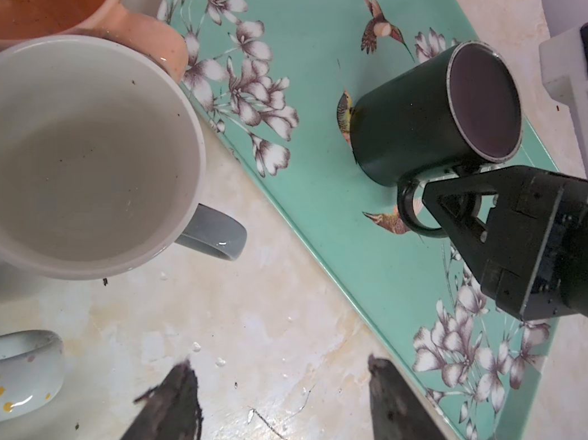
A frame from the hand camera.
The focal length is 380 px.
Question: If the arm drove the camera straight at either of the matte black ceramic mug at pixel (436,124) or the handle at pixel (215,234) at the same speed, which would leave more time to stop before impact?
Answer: the matte black ceramic mug

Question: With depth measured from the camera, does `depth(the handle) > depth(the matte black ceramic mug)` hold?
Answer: no

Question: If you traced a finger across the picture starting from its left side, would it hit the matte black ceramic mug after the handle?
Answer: yes

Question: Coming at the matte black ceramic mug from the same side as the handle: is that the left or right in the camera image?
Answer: left

